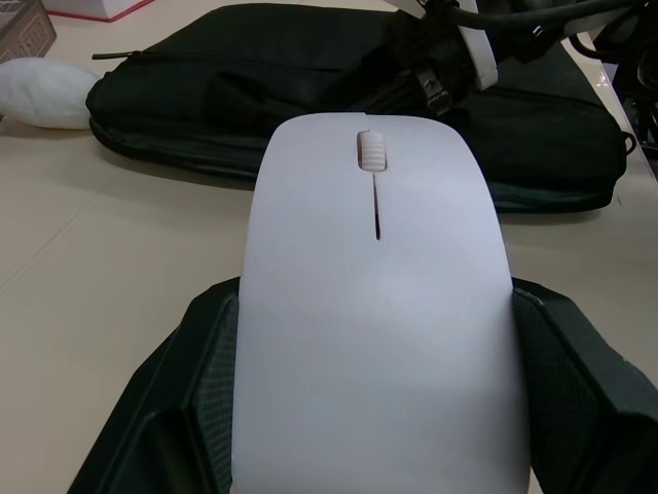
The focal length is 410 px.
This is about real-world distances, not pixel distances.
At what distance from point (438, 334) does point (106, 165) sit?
280 millimetres

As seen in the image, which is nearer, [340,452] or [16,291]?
[340,452]

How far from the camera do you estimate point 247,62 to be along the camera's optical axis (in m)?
0.299

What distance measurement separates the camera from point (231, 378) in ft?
0.240

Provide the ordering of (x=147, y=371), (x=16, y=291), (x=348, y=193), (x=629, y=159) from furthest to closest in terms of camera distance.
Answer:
(x=629, y=159) → (x=16, y=291) → (x=348, y=193) → (x=147, y=371)

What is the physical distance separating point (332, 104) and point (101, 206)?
16.1cm

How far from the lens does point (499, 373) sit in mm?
74

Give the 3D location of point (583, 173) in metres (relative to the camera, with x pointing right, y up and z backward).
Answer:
(0.154, 0.044, -0.245)

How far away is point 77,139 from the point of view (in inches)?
11.71

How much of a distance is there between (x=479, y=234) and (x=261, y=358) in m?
0.053

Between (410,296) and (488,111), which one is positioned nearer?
(410,296)

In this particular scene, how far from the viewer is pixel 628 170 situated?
0.924 ft

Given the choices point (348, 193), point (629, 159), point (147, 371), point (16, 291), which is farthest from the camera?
point (629, 159)

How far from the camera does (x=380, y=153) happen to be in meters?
0.102

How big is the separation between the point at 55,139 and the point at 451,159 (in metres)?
0.310

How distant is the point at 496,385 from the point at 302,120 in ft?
0.274

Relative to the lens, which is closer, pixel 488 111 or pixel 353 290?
pixel 353 290

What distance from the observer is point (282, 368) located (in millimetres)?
75

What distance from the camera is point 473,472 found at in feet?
0.229

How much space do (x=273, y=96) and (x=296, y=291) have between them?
0.726ft

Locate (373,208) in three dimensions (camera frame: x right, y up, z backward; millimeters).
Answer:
(10, 8, -90)

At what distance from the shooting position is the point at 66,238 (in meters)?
0.234

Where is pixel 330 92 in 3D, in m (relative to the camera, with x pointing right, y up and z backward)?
(0.000, 0.103, -0.271)
